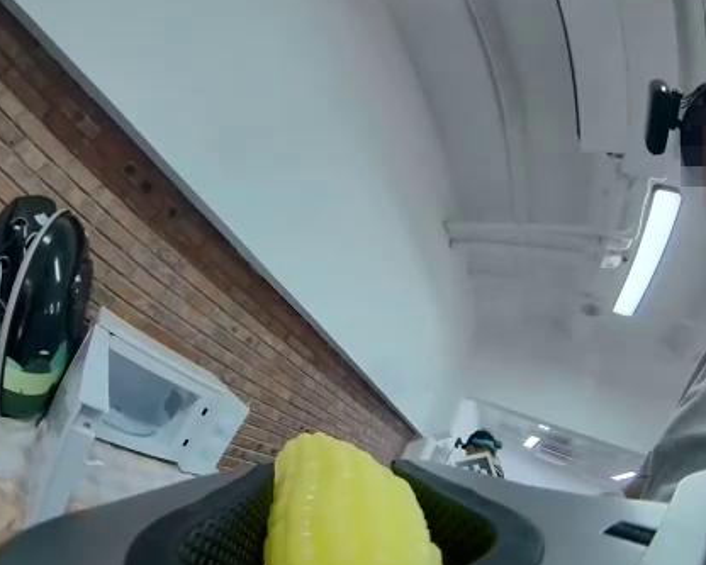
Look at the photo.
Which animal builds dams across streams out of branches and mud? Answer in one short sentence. Beavers build dams out of branches and mud.
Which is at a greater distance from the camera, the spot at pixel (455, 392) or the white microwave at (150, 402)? The spot at pixel (455, 392)
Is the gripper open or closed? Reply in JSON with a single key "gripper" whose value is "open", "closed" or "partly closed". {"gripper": "partly closed"}
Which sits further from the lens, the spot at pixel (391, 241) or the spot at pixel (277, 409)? The spot at pixel (391, 241)
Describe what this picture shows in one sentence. A tilted view from a gripper shows a yellow corn-like object between its fingers, with a white microwave, a brick-patterned wall and a white ceiling with lights in the background.
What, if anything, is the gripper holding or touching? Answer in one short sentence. The gripper is holding a yellow object that looks like an ear of corn.
